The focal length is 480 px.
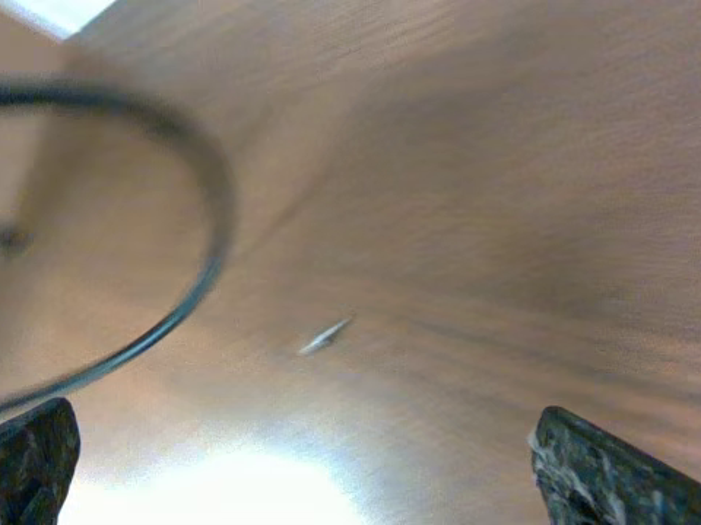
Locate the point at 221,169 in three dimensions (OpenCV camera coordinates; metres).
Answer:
(-0.099, -0.071, 0.355)

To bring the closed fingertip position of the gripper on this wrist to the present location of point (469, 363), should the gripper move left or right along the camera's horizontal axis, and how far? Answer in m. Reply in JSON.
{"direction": "right", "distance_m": 0.056}

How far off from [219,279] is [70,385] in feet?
0.763

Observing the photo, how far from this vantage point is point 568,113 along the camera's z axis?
0.197 meters

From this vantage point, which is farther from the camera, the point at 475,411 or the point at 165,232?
the point at 165,232

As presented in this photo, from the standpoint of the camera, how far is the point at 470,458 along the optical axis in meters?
0.185

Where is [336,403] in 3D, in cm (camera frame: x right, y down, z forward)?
(-0.7, 6.8, 23.1)

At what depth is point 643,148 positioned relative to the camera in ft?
0.579

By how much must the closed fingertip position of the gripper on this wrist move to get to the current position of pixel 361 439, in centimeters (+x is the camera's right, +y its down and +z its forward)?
(1.3, 4.6, 12.2)

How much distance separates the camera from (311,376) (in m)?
0.245

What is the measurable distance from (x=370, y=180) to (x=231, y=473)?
0.181 meters

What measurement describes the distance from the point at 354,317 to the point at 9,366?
0.543 meters

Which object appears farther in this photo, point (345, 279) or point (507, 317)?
point (345, 279)

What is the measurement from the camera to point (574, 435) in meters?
0.085

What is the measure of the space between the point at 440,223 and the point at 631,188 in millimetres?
75

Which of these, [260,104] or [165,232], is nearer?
[260,104]

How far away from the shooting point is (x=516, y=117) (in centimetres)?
21.1

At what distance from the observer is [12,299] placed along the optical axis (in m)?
0.619

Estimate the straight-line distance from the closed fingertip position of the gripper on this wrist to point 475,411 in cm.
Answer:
11.2

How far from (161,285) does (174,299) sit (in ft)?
0.092

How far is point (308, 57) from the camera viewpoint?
320 millimetres

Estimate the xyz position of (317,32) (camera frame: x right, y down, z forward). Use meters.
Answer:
(-0.023, -0.157, 0.321)

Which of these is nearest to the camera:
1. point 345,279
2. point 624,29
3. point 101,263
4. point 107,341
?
point 624,29

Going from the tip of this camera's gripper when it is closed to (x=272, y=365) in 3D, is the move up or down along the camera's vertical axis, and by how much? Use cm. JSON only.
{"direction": "down", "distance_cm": 2.4}

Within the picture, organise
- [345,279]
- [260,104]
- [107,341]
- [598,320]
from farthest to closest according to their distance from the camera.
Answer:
[107,341] → [260,104] → [345,279] → [598,320]

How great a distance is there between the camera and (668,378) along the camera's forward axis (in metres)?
0.155

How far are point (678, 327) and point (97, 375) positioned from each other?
41.4 centimetres
